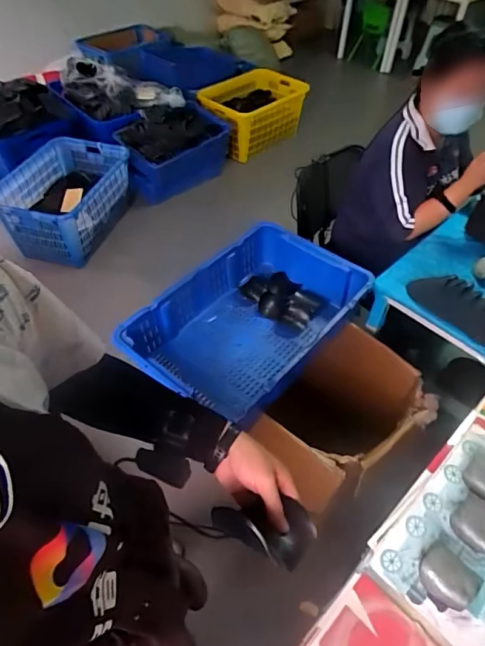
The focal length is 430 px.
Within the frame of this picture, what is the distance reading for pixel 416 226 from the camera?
1.414m

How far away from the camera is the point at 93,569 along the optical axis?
38.1 cm

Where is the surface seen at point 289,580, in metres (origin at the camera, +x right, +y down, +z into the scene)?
(0.160, 0.879, 1.471)

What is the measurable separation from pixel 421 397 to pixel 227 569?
3.074 feet

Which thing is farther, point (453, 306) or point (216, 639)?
point (216, 639)

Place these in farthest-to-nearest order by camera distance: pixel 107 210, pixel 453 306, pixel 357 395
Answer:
pixel 107 210 → pixel 357 395 → pixel 453 306

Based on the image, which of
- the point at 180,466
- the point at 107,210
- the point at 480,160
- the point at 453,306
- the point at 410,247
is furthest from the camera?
the point at 107,210

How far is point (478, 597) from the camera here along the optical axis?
2.476 feet

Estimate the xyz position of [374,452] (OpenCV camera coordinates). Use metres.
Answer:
(0.335, 0.328, 1.091)

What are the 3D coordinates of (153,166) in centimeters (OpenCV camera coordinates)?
(-57.3, -100.0, 276.6)

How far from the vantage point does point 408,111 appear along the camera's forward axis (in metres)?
1.379

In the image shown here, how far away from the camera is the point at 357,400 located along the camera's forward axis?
177.0 cm

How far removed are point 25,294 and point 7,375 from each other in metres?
0.081

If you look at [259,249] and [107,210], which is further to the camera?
[107,210]

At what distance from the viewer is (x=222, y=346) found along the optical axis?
1.342 metres

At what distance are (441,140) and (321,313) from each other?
689 millimetres

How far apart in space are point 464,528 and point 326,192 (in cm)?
131.4

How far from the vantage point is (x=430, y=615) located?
73.2 centimetres

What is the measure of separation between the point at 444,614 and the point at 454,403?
115.4 cm

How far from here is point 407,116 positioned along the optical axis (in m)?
1.370

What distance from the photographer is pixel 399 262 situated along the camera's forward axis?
1.425 metres

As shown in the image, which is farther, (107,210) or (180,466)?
(107,210)

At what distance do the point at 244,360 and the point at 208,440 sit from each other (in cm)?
73.4
